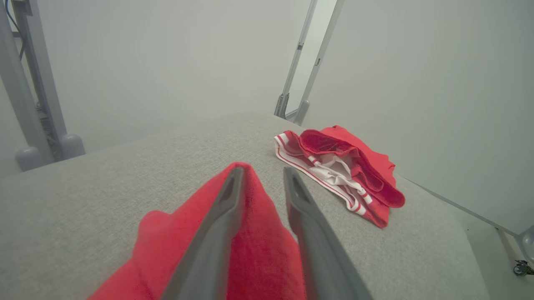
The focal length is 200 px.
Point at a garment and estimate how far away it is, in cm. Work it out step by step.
Position in the image: (327, 152)
Edge pixels: (301, 133), (400, 207)
Size in the image = √((400 - 301)² + (207 - 133)²) = 124 px
Physical size ≈ 16.5 cm
Distance from the camera = focal length × physical size / size in the image = 200 × 16.5 / 124 = 26.6 cm
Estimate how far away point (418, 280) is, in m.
0.207
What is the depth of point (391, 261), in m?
0.214
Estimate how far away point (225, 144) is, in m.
0.317
